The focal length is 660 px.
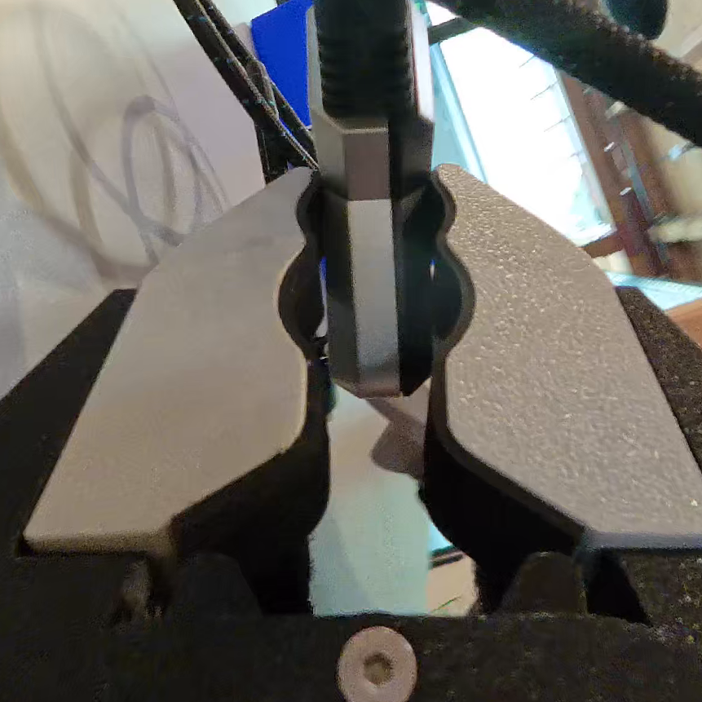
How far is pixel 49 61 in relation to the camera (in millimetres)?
190

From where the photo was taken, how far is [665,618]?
61mm

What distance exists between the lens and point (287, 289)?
0.095 metres

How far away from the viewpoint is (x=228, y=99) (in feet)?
1.255

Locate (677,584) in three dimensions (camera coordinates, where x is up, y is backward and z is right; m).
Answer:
(-0.020, -0.063, 0.030)

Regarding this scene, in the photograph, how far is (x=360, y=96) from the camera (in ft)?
0.294

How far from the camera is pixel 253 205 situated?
0.360 feet

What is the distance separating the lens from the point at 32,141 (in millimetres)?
172

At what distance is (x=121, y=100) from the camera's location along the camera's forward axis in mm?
233

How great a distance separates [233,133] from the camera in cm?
37.3
